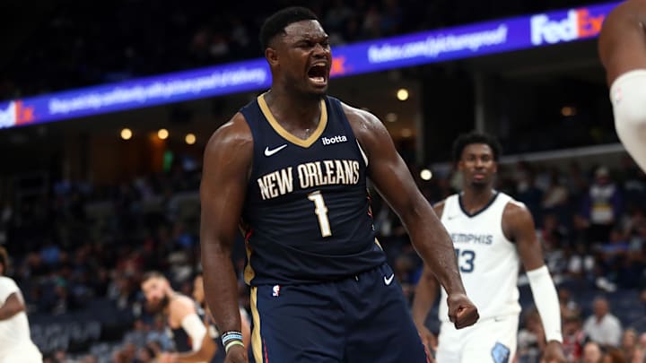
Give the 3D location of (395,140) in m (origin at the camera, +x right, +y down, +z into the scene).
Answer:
(1.91, -1.09, 27.39)

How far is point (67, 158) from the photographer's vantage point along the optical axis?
1138 inches

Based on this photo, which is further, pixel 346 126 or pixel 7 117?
pixel 7 117

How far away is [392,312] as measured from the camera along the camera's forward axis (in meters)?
4.20

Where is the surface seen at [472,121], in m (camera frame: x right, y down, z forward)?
(3.20, -1.29, 22.17)

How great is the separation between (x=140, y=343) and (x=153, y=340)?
1037 mm

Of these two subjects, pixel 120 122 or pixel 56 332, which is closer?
pixel 56 332

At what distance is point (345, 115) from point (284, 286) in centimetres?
78

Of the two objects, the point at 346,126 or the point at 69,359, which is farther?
the point at 69,359

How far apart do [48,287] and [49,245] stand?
2796 mm

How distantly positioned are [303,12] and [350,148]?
0.59m

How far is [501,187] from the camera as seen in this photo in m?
16.2

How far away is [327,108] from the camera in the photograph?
14.4 ft

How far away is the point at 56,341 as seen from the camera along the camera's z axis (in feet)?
58.6

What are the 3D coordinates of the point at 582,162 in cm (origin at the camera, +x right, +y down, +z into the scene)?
(465, -34, 1856)

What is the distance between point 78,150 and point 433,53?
552 inches

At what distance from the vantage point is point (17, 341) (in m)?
7.24

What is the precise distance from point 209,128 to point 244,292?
13284 mm

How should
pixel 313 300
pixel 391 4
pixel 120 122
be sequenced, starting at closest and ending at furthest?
pixel 313 300
pixel 391 4
pixel 120 122

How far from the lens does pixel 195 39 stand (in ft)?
76.8

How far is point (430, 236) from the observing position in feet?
14.3

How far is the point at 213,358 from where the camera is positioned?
840cm

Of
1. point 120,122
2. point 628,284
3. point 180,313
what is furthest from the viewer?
point 120,122
